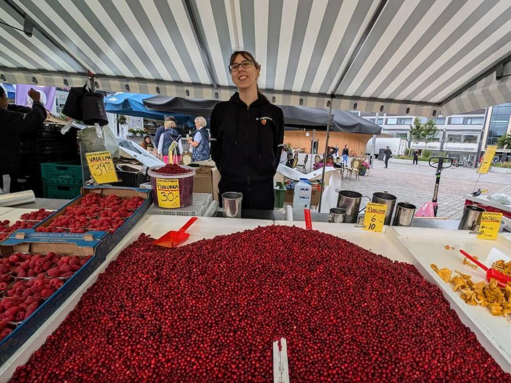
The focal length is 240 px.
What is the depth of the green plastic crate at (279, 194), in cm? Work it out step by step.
Opposite edges: (280, 181), (280, 208)
Physical size ≈ 40.9 cm
Apparent size = 208 - 181 = 27 px
Distance from the camera = focal length × physical size / apparent size = 240 × 40.9 / 27 = 363.6 cm
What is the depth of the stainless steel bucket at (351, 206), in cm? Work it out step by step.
Opposite edges: (349, 190), (349, 223)
Physical size ≈ 21.8 cm
Apparent size = 223 - 190 = 33 px
Distance from the camera = focal length × physical size / apparent size = 240 × 21.8 / 33 = 158.5 cm
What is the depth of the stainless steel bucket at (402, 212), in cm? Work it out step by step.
Opposite edges: (407, 202), (401, 226)
Physical size ≈ 15.7 cm
Apparent size = √((407 - 401)² + (226 - 202)²) = 25 px
Distance from the camera = focal length × physical size / apparent size = 240 × 15.7 / 25 = 150.7 cm
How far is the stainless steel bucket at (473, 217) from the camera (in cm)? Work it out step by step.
Opposite edges: (475, 205), (467, 230)
Physical size ≈ 16.4 cm
Apparent size = √((475 - 467)² + (230 - 205)²) = 26 px
Distance from the camera = focal length × physical size / apparent size = 240 × 16.4 / 26 = 151.4 cm
